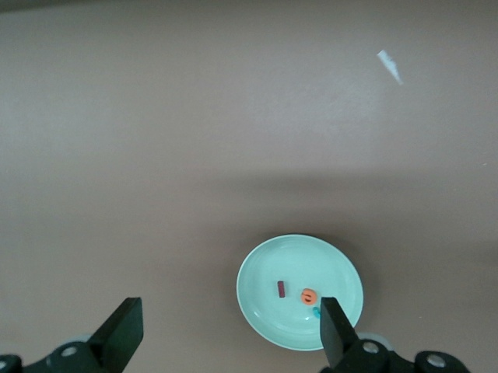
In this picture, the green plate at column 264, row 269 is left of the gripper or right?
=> right
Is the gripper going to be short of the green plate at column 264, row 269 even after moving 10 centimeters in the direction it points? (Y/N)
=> Y
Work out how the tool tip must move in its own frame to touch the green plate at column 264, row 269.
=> 3.2 centimeters to the right, 9.8 centimeters down, 32.8 centimeters forward
